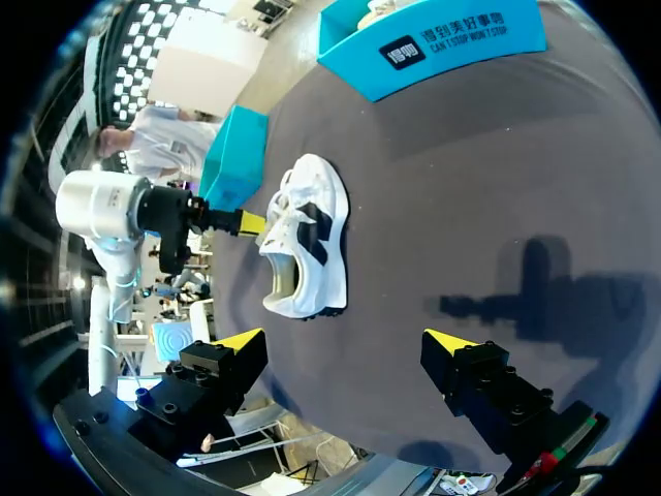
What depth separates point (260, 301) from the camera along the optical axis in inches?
21.86

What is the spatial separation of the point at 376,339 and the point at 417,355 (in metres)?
0.070

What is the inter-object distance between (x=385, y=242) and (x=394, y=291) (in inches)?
2.81

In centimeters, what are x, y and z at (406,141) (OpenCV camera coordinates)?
(9.3, -17.0, 28.7)

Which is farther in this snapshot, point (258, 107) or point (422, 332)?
point (258, 107)

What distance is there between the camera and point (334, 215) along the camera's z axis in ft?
1.147

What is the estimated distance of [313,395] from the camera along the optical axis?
398 mm

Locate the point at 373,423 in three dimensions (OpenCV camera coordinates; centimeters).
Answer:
(5.0, 29.6, 29.4)

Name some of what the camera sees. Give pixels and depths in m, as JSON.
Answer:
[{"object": "shoe", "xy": [305, 249], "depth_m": 0.309}]

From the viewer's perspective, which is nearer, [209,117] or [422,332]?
[422,332]

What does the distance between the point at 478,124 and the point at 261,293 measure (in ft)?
1.959

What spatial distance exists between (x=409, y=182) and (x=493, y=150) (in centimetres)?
12.9

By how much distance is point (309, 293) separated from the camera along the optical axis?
12.10 inches

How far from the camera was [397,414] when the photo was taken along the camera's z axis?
26.7 cm

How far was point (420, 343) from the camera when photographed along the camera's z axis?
0.259 m

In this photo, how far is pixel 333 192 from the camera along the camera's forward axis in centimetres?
35.2

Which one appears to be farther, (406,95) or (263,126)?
(263,126)

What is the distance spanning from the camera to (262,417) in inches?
49.90
